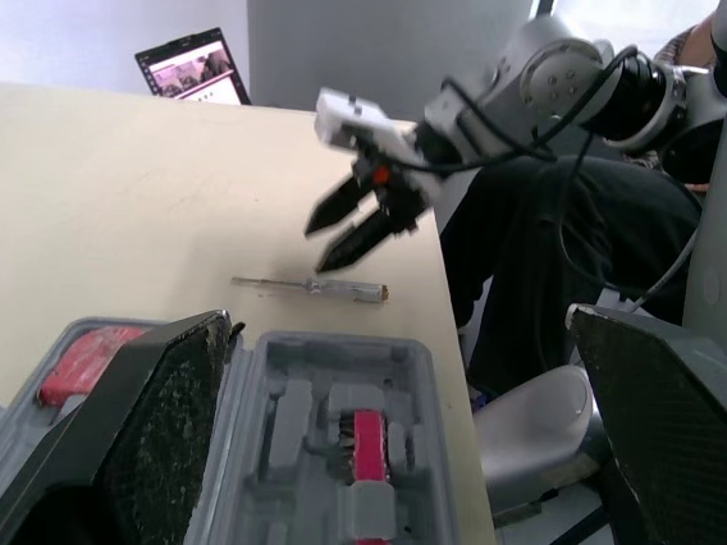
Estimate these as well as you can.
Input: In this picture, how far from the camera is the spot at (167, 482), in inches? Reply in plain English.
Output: The range from the camera to the spot at (167, 482) is 2.7 inches.
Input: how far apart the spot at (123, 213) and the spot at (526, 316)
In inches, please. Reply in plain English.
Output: The 3D distance between the spot at (123, 213) and the spot at (526, 316) comes to 25.7 inches.
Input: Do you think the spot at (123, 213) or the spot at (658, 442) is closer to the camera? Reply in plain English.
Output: Comparing how far the spot at (123, 213) and the spot at (658, 442) are from the camera, the nearer is the spot at (658, 442).
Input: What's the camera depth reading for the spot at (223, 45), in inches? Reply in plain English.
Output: The camera is separated from the spot at (223, 45) by 38.6 inches.
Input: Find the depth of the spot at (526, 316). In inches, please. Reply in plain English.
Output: In camera coordinates, the spot at (526, 316) has a depth of 33.9 inches.
